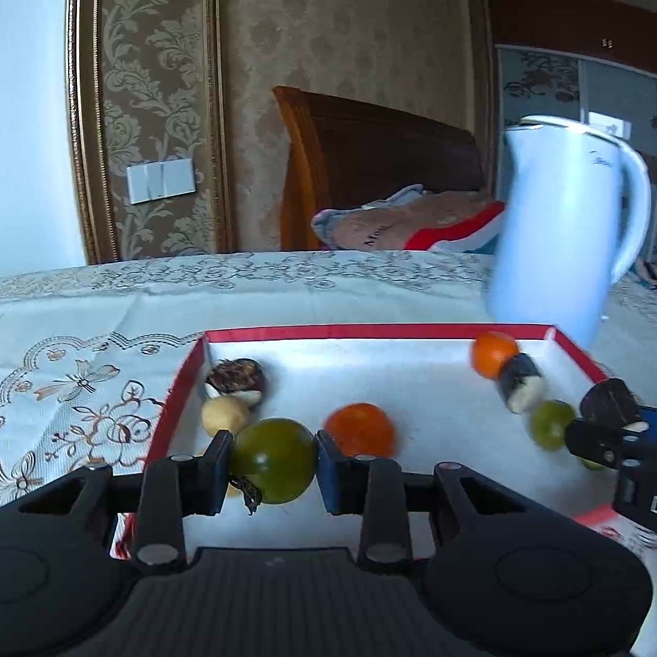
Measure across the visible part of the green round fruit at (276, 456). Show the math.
Actual size ≈ 2.9 cm
Edges: (253, 485), (303, 425)
Size in the image = √((303 - 253)² + (485 - 425)²) = 78 px
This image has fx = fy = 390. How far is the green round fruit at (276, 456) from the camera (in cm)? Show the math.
Distance = focal length · actual size / size in the image = 390 · 2.9 / 78 = 14.5 cm
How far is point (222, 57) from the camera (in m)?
0.85
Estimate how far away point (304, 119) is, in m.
1.05
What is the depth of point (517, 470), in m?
0.20
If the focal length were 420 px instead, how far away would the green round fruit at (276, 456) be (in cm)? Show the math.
Distance = focal length · actual size / size in the image = 420 · 2.9 / 78 = 15.6 cm
